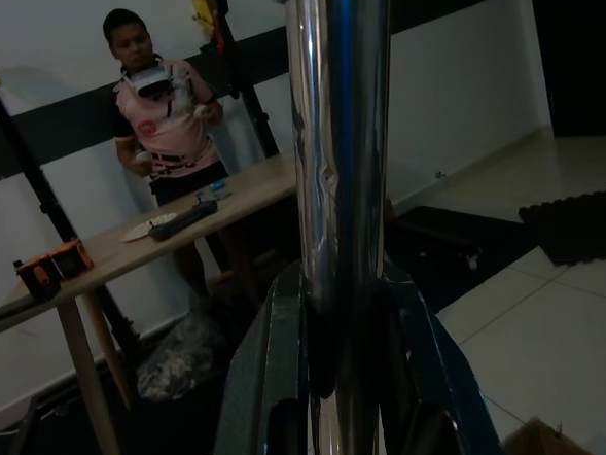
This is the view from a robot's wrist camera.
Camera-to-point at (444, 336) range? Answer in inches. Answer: 3.0 inches
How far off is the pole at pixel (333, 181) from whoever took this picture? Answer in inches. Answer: 2.9 inches
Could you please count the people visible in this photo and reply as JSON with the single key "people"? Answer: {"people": 1}
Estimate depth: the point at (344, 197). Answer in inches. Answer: 3.0 inches
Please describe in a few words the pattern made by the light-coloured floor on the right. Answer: Large tiles with thin joint lines
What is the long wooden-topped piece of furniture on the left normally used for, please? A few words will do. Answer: Working at or placing things on
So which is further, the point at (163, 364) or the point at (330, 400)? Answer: the point at (163, 364)
